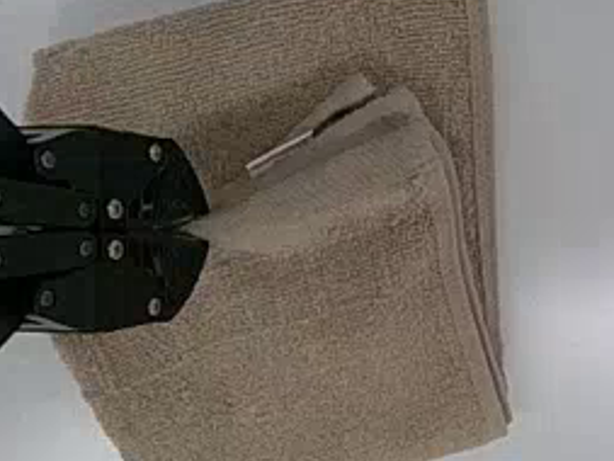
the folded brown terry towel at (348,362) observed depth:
23.4 centimetres.
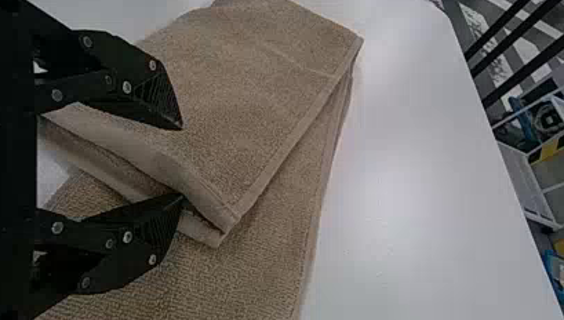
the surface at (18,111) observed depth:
9.4 centimetres.
